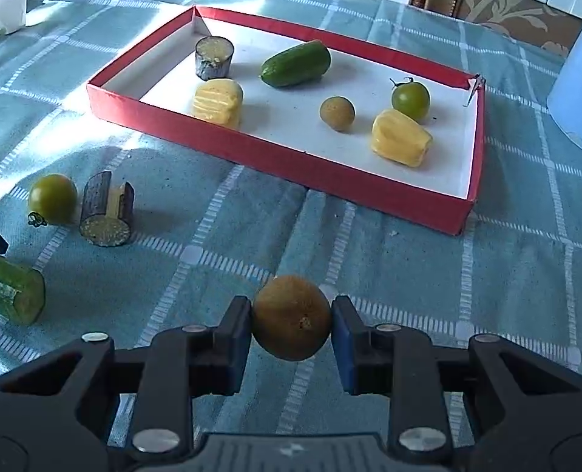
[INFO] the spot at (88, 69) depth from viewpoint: 40 centimeters
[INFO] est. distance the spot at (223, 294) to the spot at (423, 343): 19 centimeters
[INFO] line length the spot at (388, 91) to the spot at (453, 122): 7 centimeters
